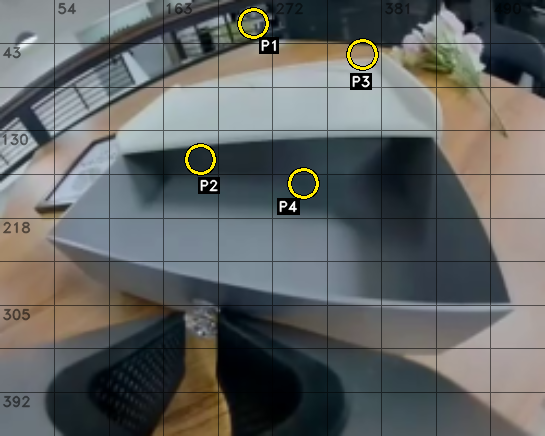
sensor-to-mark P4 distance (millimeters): 185
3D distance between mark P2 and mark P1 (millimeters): 3895
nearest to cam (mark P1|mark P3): mark P3
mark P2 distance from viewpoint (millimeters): 203
